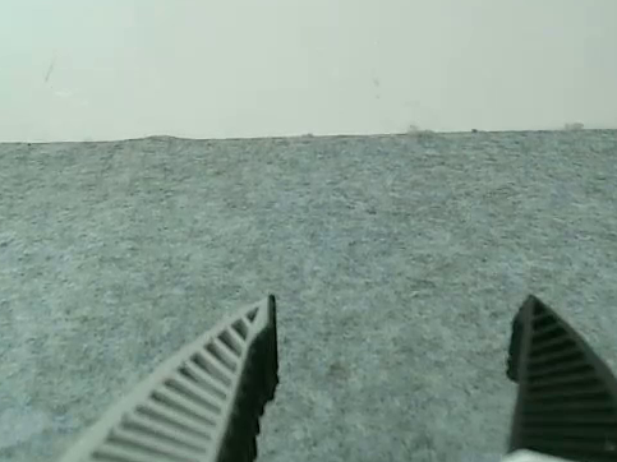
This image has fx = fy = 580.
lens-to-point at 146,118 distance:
0.42m
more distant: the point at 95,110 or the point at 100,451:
the point at 95,110
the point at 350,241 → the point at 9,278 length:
0.18m
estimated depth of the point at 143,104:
0.41m
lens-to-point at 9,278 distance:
0.30m
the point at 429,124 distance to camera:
0.42m
